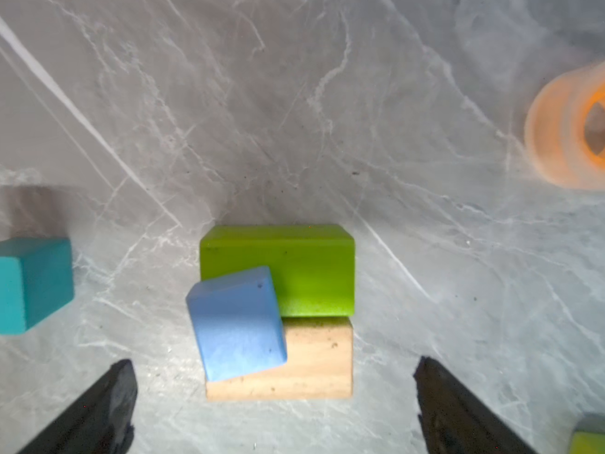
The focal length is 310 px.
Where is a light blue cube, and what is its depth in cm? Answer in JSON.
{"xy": [236, 322], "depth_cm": 10.8}
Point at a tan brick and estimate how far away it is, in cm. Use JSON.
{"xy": [318, 369], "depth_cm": 12.5}
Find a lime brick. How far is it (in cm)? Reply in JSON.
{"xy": [304, 265], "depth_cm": 12.0}
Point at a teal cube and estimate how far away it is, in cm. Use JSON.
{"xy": [6, 286], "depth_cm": 12.1}
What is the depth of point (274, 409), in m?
0.159
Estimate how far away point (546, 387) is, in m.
0.158
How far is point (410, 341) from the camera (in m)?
0.155
